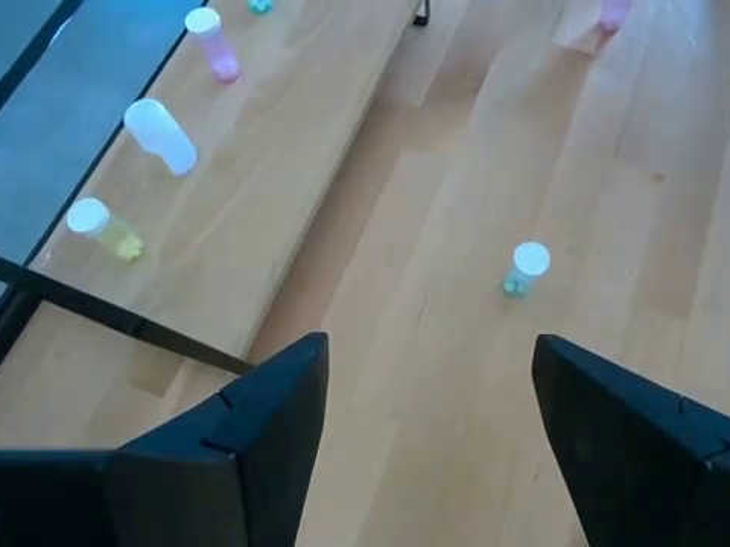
(1) The surface at (x=434, y=429) vs the surface at (x=317, y=257): is the first one farther from the camera?
Solution: no
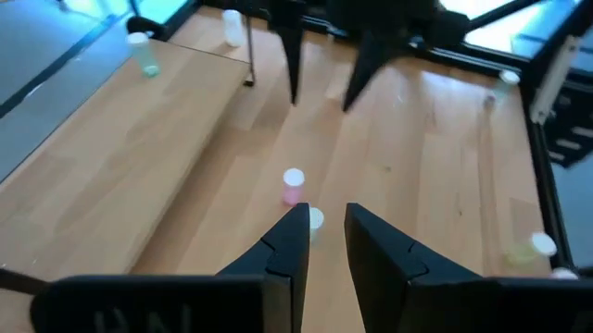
(2) The surface at (x=62, y=262) vs the surface at (x=481, y=311): is the first one farther from the camera?
Solution: yes
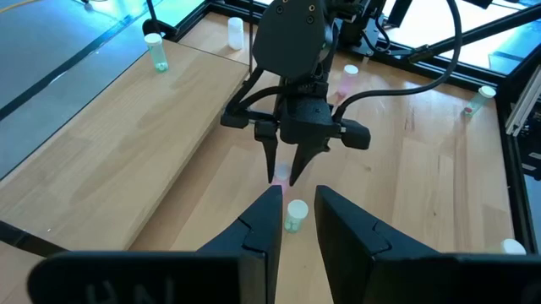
(3) The surface at (x=46, y=141) vs the surface at (x=263, y=36): is the first one farther from the camera?
Solution: yes
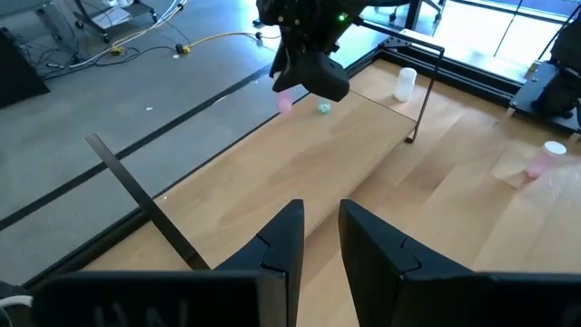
(4) The surface at (x=45, y=24) vs the surface at (x=74, y=305): is the first one farther from the camera?
Solution: yes
